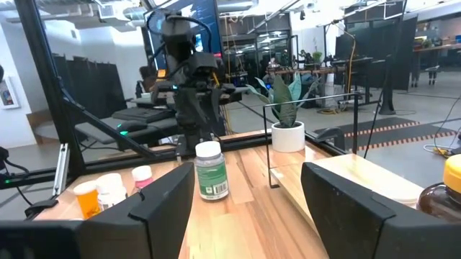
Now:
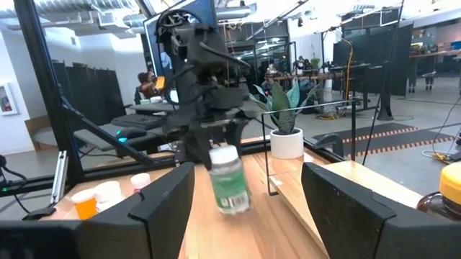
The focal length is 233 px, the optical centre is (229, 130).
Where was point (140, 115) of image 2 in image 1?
[141, 108]
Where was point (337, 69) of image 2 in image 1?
[339, 63]
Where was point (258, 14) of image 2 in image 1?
[260, 6]
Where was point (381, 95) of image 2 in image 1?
[383, 89]
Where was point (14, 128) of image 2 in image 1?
[16, 121]
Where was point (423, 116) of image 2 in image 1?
[426, 111]
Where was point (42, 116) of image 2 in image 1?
[43, 110]
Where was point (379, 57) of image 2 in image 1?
[382, 51]
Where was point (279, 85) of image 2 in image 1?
[280, 79]
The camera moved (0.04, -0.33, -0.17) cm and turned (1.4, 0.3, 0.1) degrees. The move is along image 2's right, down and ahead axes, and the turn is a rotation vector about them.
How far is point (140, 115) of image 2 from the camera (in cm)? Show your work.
Same point in image 1: (141, 108)
Lens distortion: small
Without the rotation = (141, 108) rotated by (-1.4, -0.3, -0.1) degrees = (140, 114)
Disparity in y = 114 - 115 = -1 px, too small to triangulate
Depth by eye ~ 131.1 cm
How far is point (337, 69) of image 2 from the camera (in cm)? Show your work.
Same point in image 1: (339, 63)
Lens distortion: small
Without the rotation = (339, 63) rotated by (-1.4, -0.3, -0.1) degrees = (337, 69)
Disparity in x = 337 - 337 = 0 px, too small to triangulate
Depth by eye ~ 422.9 cm
